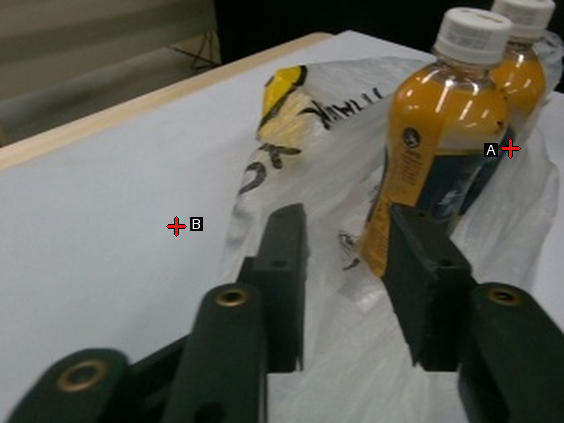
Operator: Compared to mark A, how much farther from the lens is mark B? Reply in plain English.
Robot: Taking mark A as the reference, mark B is farther away by 61 millimeters.
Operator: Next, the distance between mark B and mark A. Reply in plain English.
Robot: A straight line from mark B to mark A would be 242 millimeters long.
